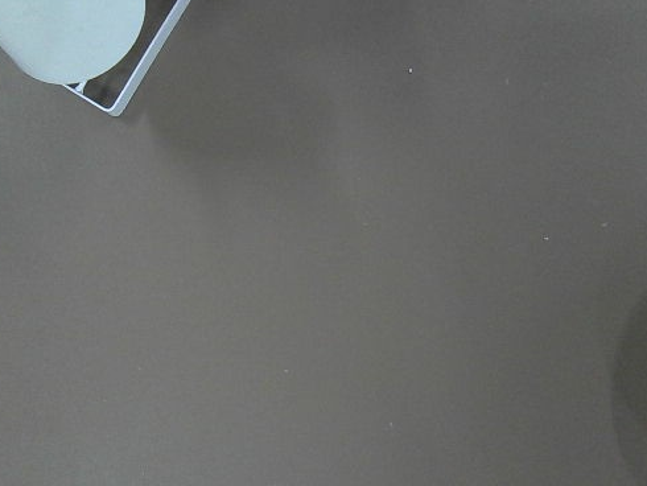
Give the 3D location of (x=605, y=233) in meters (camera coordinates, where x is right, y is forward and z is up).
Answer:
(0.172, 0.383, 0.006)

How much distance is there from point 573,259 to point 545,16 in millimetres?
150

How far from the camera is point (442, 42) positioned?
38.5 cm

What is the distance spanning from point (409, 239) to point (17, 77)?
0.878 feet

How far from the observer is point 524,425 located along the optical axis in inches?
14.97

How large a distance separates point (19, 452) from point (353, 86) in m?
0.313

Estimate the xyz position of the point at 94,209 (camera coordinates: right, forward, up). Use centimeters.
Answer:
(-14.4, 38.3, 2.1)

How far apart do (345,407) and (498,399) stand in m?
0.094

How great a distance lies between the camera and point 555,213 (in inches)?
15.07

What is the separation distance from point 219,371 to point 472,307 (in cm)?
16.2

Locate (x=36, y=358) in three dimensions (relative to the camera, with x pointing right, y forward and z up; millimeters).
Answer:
(-182, 381, -73)

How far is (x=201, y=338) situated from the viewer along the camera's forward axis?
38.1cm

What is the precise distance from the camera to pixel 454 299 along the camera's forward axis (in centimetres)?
38.2

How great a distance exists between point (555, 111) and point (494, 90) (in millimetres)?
39

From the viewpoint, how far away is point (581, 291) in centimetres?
38.2

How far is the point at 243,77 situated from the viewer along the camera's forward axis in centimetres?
38.4

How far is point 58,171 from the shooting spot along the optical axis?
0.383 m

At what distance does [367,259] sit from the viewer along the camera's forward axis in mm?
382
